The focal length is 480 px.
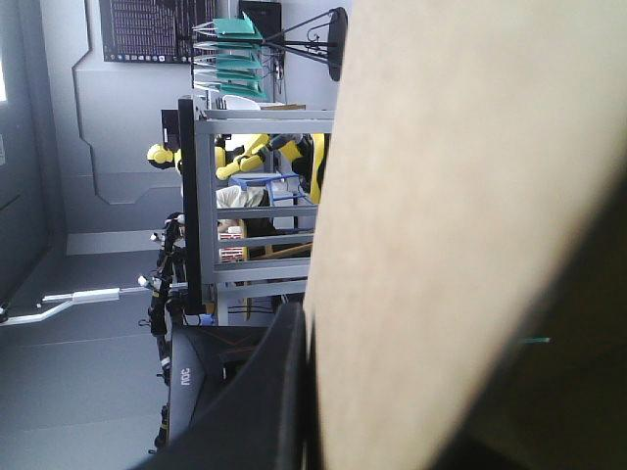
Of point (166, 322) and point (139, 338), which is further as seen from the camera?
point (139, 338)

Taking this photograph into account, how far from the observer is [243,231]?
3374 millimetres

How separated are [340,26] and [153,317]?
84.20 inches

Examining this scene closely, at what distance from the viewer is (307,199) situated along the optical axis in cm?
353.9

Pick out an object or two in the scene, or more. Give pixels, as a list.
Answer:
- board (459, 196)

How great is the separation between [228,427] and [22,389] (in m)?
3.833

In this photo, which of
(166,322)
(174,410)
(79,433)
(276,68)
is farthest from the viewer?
(276,68)

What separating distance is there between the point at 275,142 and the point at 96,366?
78.56 inches

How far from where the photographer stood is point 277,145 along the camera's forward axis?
3233mm

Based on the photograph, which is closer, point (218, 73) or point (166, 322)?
point (166, 322)

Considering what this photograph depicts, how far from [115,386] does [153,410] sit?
1.206 feet

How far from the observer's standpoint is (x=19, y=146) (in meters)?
4.430

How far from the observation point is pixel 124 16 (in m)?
4.521

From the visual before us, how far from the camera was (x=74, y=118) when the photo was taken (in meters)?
4.743

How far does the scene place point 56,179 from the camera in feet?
16.011

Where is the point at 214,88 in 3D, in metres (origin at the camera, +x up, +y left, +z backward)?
(0.831, 0.649, -3.292)

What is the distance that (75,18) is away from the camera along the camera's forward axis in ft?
14.756

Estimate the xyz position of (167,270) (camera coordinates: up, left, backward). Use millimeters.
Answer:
(-252, 600, -2042)
